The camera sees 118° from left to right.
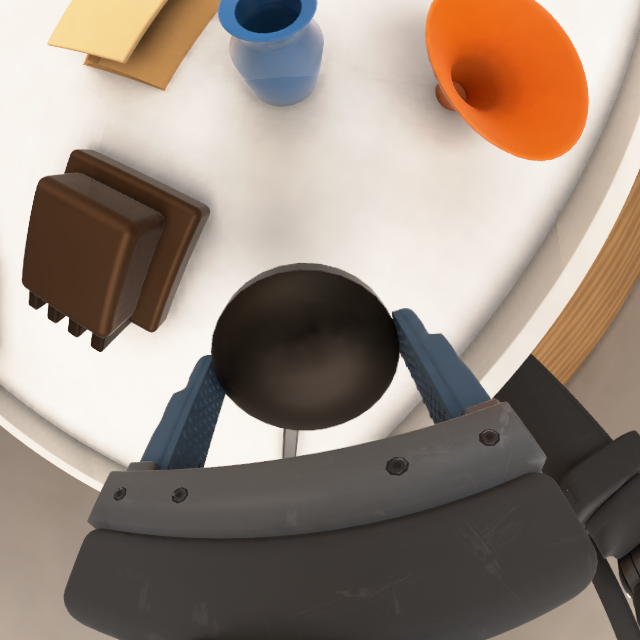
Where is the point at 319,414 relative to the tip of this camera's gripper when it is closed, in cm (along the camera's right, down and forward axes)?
(0.7, 3.2, -0.4)

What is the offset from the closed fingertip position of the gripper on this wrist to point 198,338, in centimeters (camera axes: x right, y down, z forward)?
(-10.1, 0.2, 10.8)

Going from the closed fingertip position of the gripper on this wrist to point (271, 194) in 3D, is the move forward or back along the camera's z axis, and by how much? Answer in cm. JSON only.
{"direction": "forward", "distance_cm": 5.9}

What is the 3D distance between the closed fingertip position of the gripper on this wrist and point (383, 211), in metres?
0.131

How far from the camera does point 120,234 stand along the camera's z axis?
0.467ft

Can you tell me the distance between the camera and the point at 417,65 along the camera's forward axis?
17.0cm

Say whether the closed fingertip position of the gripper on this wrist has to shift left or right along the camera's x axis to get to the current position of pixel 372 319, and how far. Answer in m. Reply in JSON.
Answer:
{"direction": "right", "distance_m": 0.030}

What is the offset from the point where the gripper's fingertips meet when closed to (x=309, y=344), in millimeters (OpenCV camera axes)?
(3, -5, -24)

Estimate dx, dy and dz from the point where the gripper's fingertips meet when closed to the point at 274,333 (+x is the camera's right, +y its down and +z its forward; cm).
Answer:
(-1.2, -0.9, -2.6)

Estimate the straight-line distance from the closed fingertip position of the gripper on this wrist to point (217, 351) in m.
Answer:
0.043

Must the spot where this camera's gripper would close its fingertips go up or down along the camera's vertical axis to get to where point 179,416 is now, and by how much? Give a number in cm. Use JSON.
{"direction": "down", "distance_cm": 2.3}

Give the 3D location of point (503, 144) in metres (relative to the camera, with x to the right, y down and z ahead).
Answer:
(0.096, -0.092, 0.125)

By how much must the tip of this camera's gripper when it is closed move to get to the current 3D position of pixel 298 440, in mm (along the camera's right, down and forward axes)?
(-16, 116, 167)

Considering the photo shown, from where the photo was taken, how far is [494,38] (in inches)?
4.50

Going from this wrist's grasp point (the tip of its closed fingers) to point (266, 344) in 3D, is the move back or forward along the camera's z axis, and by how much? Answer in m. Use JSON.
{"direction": "back", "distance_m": 0.024}

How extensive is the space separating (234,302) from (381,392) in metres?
0.081

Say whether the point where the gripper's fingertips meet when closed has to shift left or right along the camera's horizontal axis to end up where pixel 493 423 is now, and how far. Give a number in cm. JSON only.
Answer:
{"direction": "right", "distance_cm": 4.6}

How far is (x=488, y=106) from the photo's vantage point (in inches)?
6.13

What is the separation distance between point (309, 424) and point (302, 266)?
0.262 ft

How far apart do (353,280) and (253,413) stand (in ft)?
0.269
